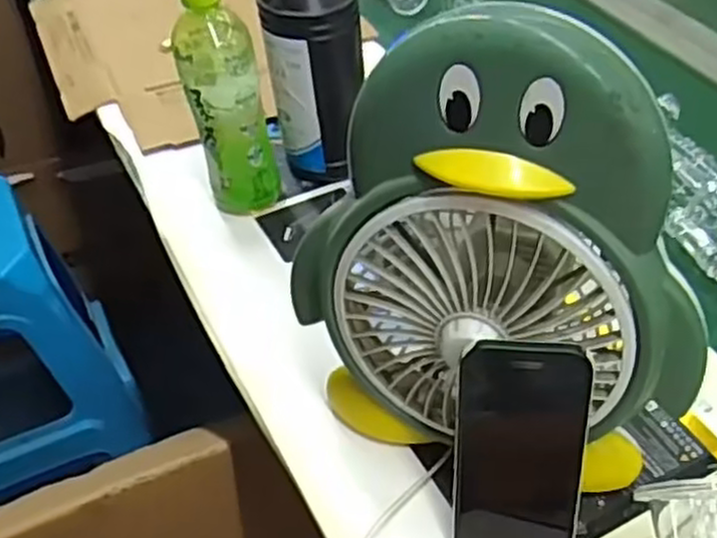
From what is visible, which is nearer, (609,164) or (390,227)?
(609,164)

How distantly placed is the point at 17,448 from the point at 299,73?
88.5cm

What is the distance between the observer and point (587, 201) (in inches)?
15.26

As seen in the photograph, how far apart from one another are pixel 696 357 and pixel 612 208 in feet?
0.383

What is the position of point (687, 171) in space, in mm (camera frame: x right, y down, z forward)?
(306, -89, 696)

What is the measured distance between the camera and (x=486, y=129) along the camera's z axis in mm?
390

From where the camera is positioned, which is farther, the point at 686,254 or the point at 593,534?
the point at 686,254

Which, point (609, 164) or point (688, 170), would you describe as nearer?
point (609, 164)

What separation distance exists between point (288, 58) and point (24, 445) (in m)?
0.888

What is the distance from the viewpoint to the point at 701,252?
2.105 feet

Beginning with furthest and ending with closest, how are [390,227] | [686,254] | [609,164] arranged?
[686,254] → [390,227] → [609,164]

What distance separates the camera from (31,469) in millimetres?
1314

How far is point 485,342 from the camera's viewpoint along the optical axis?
1.407 ft

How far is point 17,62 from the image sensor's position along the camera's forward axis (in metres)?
1.374

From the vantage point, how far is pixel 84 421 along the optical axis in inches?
52.02

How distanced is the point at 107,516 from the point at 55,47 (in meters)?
0.604

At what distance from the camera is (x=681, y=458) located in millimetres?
513

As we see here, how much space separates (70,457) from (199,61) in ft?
2.948

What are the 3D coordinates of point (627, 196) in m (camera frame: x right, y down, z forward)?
(0.137, -0.036, 0.383)

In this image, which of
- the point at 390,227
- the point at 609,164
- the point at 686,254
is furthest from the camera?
the point at 686,254

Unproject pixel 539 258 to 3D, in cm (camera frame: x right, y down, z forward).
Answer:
(12.9, -0.6, 53.1)

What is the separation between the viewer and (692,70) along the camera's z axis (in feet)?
3.222

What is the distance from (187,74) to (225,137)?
5.9 centimetres
